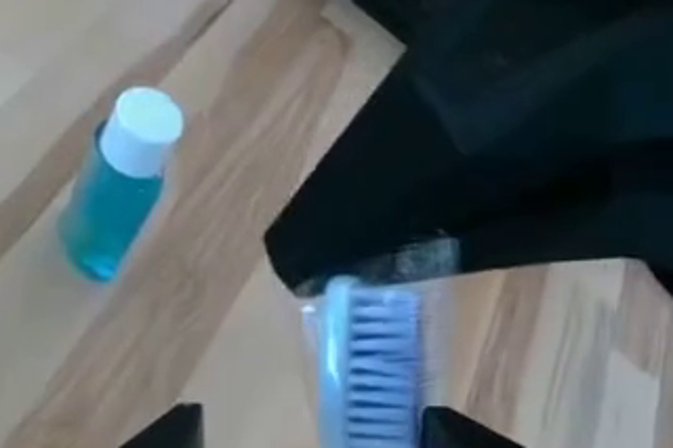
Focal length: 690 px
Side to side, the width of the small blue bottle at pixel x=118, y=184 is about 27 millimeters.
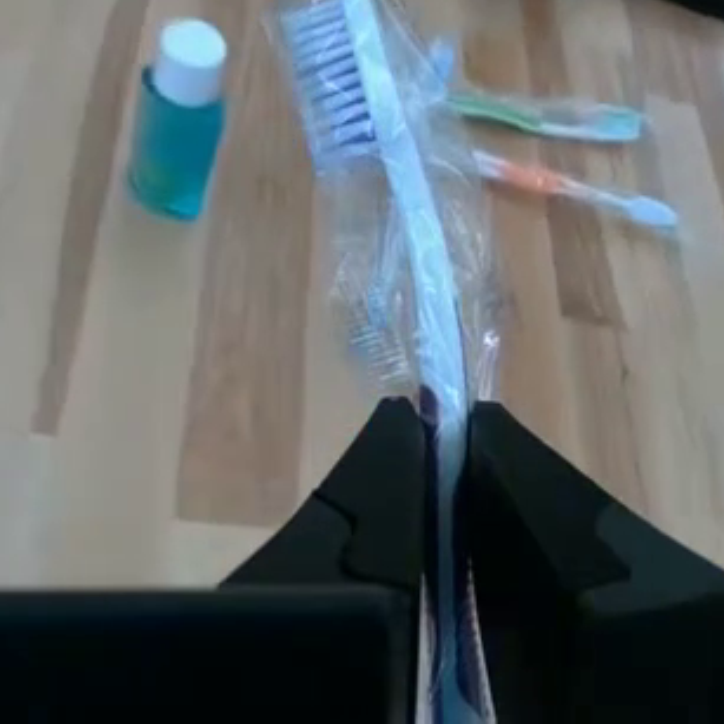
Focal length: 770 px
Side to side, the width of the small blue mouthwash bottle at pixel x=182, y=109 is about 32 millimeters.
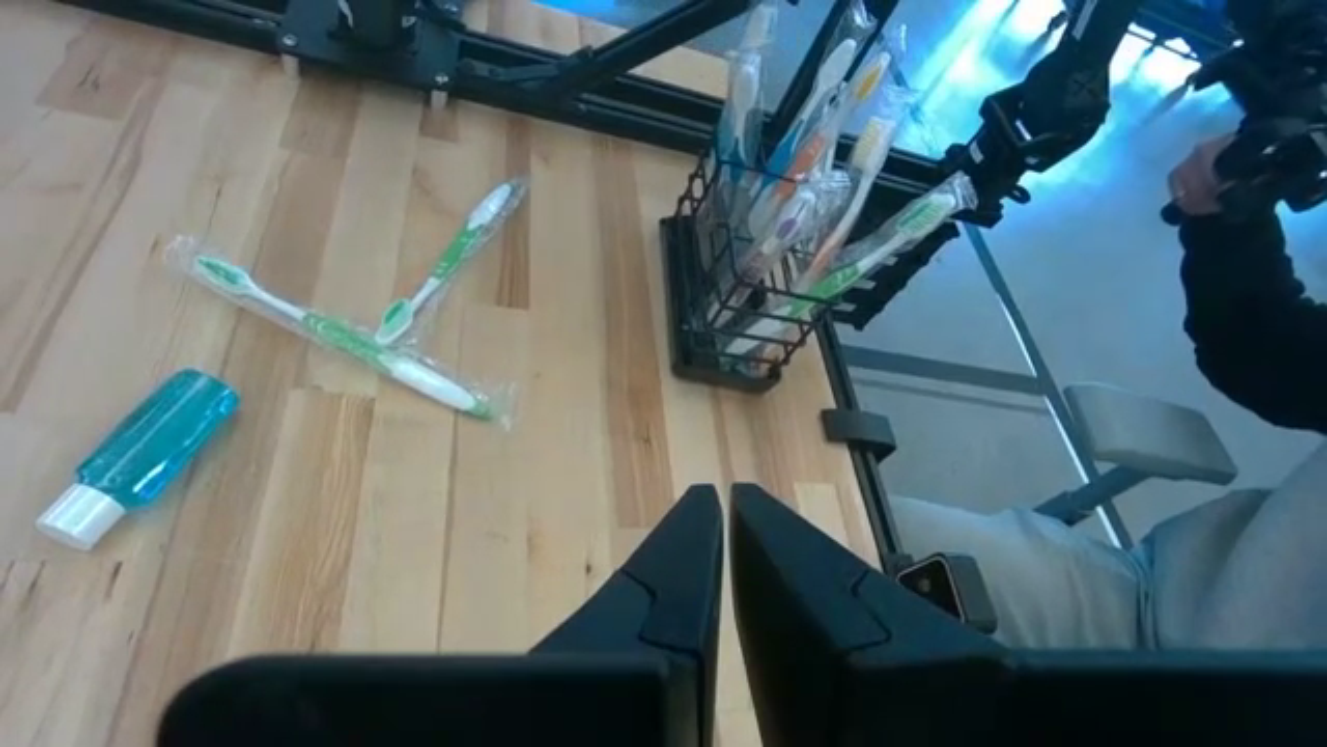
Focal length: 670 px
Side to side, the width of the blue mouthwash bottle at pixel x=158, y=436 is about 33 millimeters.
